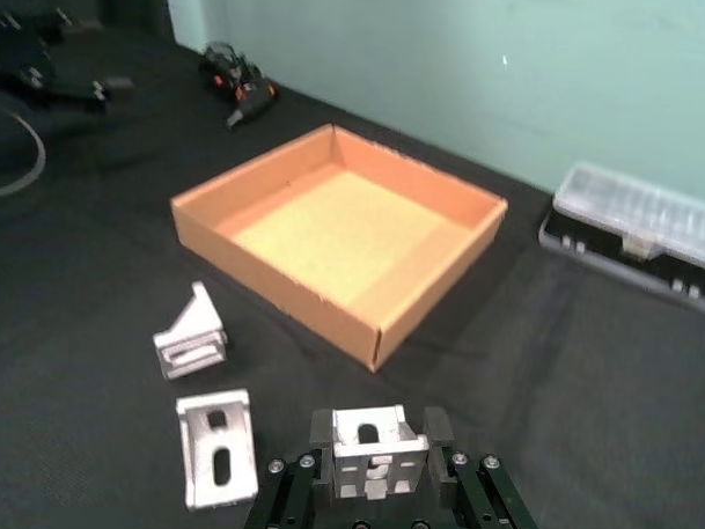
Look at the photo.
farther target (the spot at [277, 423], the angle iron at pixel [374, 458]): The spot at [277, 423]
the spot at [89, 57] depth value: 665 mm
the spot at [61, 230] z distance from camera: 374 mm
Euclidean distance the spot at [61, 230] to the angle iron at pixel [374, 458]: 349 mm
camera-nearest of the spot at [560, 373] and the spot at [416, 86]: The spot at [560, 373]
depth reading for the spot at [666, 234]: 377 mm
